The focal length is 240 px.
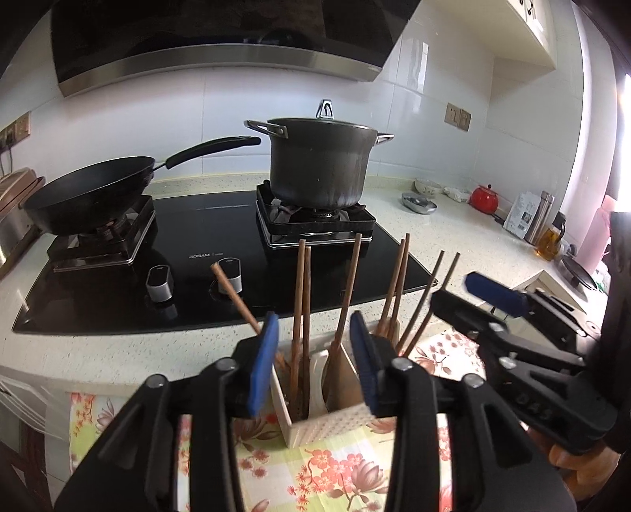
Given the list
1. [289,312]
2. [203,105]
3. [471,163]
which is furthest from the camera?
[471,163]

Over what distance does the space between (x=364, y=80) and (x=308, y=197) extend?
48.9cm

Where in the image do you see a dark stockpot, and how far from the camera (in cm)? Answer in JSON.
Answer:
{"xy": [322, 165], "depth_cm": 36.8}

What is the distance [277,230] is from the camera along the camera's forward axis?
0.406 m

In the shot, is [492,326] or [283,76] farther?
[283,76]

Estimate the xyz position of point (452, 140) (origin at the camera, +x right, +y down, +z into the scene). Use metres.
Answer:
(0.598, -0.519, 0.842)

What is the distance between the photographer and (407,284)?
0.387m

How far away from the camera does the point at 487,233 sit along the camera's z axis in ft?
2.203

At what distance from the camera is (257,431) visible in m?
0.254

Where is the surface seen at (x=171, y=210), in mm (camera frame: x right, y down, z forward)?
(-345, -119, 508)

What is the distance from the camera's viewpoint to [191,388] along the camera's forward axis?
73 millimetres

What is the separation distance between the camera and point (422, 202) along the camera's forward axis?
0.727 metres

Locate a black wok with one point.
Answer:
(91,192)

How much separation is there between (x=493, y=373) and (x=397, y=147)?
0.888 metres

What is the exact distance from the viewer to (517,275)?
478 mm

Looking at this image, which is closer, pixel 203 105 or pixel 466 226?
pixel 203 105

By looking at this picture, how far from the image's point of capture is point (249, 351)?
94 millimetres

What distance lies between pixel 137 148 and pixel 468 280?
78.8cm

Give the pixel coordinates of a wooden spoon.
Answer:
(347, 299)

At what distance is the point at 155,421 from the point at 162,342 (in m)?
0.237
